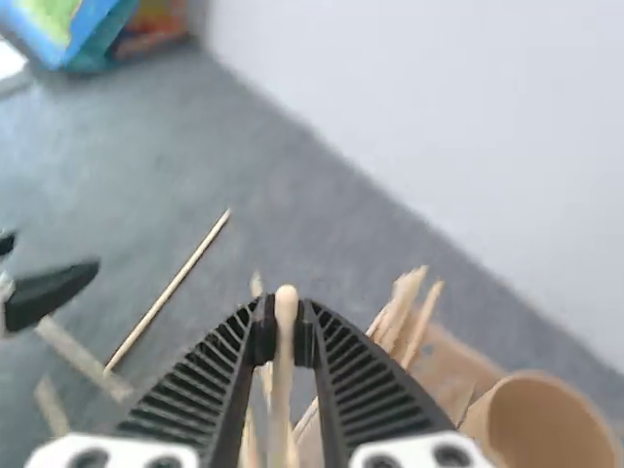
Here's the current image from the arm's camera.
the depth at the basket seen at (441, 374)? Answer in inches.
around 11.8 in
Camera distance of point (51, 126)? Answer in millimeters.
around 484 mm
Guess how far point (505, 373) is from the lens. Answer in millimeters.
around 454 mm
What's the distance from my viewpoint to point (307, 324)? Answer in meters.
around 0.120 m
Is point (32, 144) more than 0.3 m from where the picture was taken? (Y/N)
Y
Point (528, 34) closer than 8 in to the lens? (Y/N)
N
